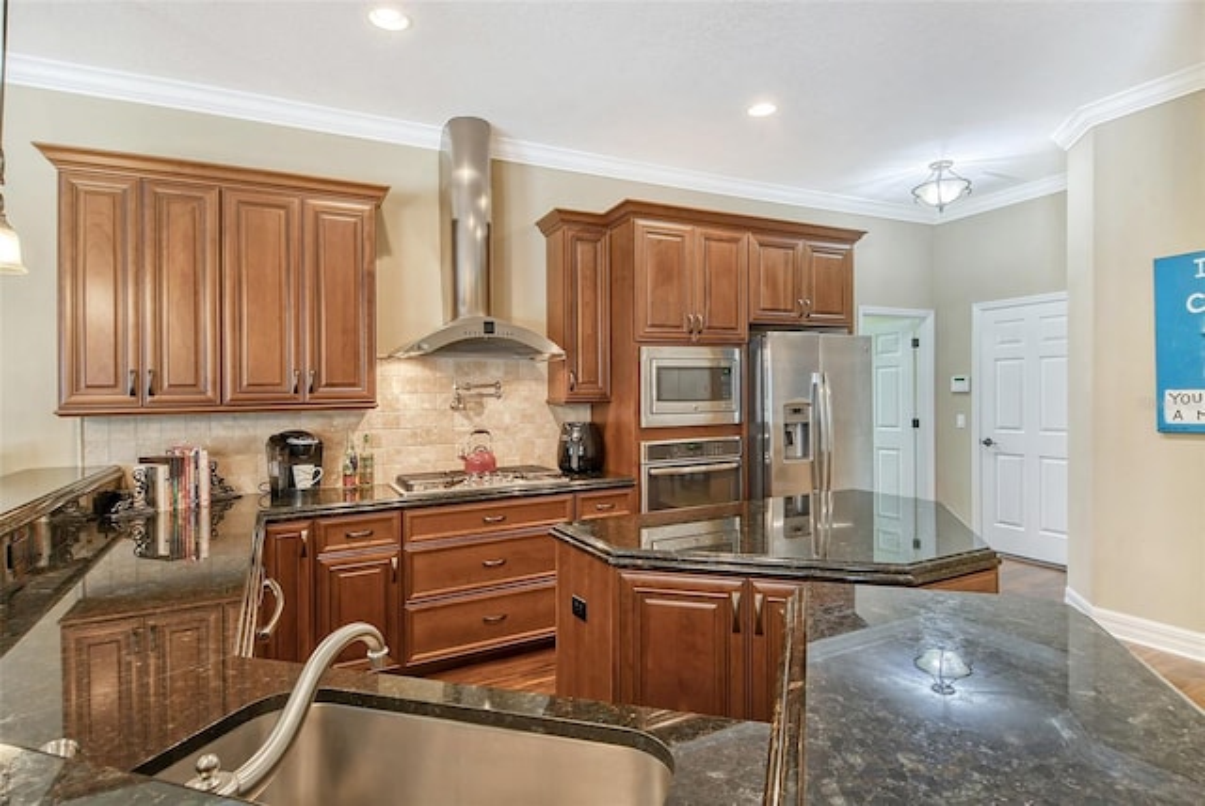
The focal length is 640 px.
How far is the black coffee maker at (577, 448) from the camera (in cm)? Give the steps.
Endpoints: (580, 421), (580, 475)
Actual span ~ 33.5 cm
Span in pixels = 475 - 421 = 54 px
Distance from the camera = focal length * actual span / span in pixels = 640 * 33.5 / 54 = 397.0 cm
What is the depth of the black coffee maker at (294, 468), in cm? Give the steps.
Endpoints: (289, 430), (289, 495)
Actual span ~ 33.8 cm
Span in pixels = 495 - 430 = 65 px
Distance from the camera = focal length * actual span / span in pixels = 640 * 33.8 / 65 = 332.8 cm
